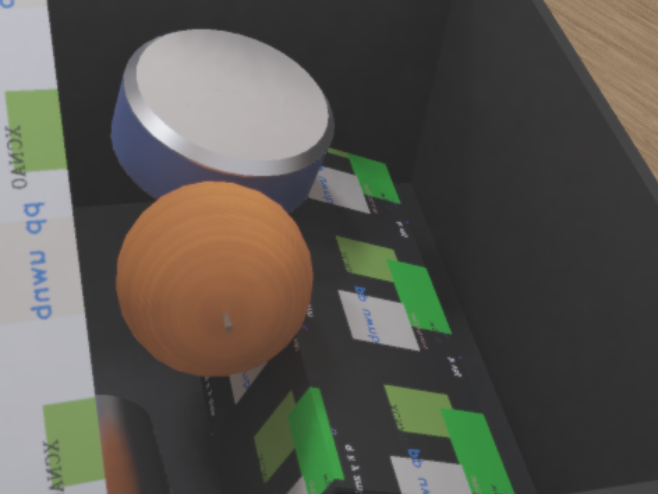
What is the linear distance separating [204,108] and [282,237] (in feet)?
0.25

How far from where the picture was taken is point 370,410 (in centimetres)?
38.5

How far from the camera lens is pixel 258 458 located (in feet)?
1.31

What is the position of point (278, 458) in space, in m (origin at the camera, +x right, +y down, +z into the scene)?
(-0.018, 0.075, 0.387)

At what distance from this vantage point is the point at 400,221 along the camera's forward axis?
1.589 feet

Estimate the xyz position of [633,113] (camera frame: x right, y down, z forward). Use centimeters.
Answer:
(62.7, -27.4, 223.4)

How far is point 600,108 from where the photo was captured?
389mm

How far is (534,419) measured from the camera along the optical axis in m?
0.47

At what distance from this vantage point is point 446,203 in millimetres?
548

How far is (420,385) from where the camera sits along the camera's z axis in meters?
0.41

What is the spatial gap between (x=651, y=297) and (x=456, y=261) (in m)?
0.18

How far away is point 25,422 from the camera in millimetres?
262
